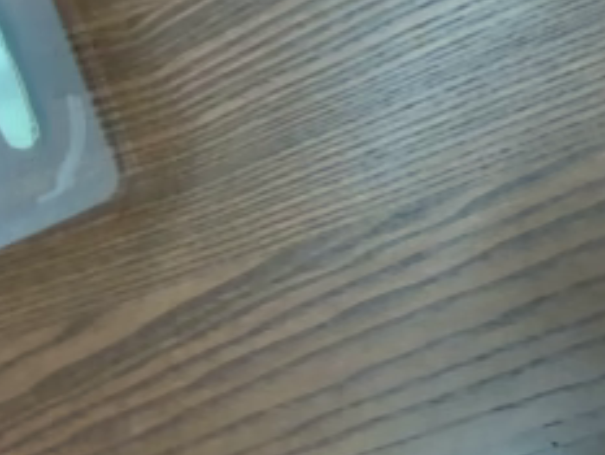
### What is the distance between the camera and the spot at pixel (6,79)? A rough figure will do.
31 cm.

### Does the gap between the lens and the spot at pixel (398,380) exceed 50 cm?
Nope.

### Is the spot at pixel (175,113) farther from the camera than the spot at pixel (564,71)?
Yep.

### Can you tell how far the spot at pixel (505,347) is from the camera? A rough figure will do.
27 cm.

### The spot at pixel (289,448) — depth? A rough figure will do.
31 cm.

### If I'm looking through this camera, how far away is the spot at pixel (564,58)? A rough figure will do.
25 cm.

